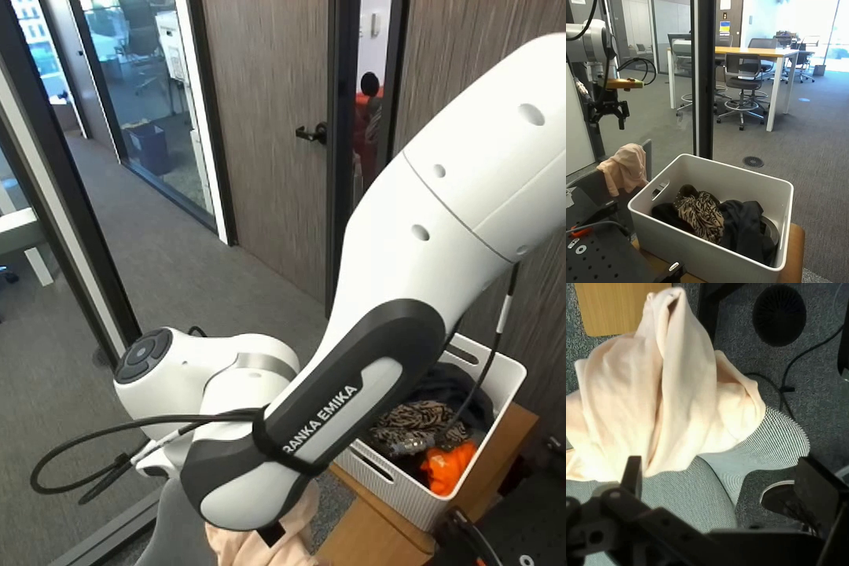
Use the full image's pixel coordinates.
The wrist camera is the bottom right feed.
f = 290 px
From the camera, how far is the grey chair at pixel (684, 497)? 61.0 centimetres
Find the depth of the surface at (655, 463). 26.2 centimetres
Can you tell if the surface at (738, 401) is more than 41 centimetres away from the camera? no
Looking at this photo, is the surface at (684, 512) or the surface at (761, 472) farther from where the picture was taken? the surface at (761, 472)
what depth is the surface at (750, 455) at 40.5 centimetres
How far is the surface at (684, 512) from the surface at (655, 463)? 38.4 centimetres
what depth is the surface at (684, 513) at 61.5 centimetres
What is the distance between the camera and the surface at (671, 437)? 24.7 centimetres
